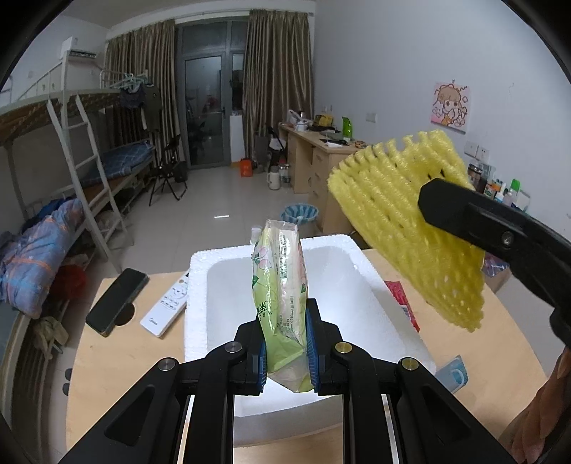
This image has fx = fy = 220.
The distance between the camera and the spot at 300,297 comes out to 101 millimetres.
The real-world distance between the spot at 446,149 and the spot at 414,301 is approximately 387 millimetres.
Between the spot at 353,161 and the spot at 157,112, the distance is 3462 millimetres.
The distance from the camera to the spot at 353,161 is 91 millimetres.
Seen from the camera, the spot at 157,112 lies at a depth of 2283 millimetres.
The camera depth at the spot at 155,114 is 2278 millimetres.
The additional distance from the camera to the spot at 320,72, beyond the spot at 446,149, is 2323 millimetres.
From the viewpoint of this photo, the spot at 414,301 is 368 millimetres away.
